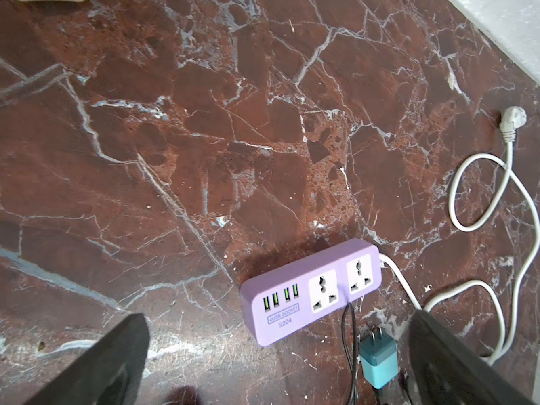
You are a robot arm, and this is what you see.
Suppose a caption reads 'the power strip appears on the right side of the teal plug adapter'. Is the caption correct? -> no
Which object has less sideways clearance from the picture's left border, the teal plug adapter or the power strip? -> the power strip
